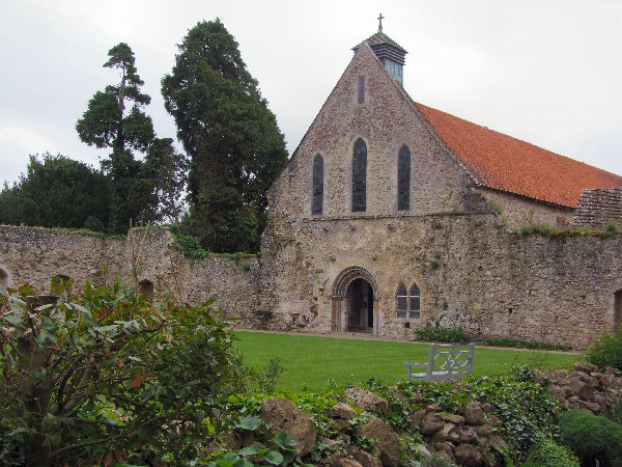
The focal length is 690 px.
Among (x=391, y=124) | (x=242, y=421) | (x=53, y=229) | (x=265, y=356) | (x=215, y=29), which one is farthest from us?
(x=215, y=29)

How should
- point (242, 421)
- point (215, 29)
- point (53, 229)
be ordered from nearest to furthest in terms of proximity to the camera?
point (242, 421), point (53, 229), point (215, 29)

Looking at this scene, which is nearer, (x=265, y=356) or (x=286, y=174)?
(x=265, y=356)

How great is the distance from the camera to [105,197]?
43.9 meters

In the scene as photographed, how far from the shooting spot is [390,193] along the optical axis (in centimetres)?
2578

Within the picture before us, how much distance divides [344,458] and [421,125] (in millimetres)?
19241

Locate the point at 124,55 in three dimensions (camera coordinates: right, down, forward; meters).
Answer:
(-10.91, -10.42, 40.38)

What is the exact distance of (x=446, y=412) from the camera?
399 inches

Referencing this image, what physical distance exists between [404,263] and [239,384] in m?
19.5

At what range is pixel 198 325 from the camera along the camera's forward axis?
537cm

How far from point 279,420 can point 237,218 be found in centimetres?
2992

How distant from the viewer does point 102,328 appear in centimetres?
470

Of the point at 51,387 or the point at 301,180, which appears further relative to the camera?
the point at 301,180

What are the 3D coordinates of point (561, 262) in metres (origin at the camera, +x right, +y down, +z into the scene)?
(7.92, 0.90, 21.78)

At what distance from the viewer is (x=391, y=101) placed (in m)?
26.2

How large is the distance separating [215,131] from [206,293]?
9788 mm

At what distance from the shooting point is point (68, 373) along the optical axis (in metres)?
4.98

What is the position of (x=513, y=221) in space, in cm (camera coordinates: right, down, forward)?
(735, -43, 2498)

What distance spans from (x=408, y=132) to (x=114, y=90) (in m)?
21.5

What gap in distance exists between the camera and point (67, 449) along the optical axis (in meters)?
5.25

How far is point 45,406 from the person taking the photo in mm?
5035

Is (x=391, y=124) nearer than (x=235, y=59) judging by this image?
Yes

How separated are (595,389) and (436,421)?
5.39 m
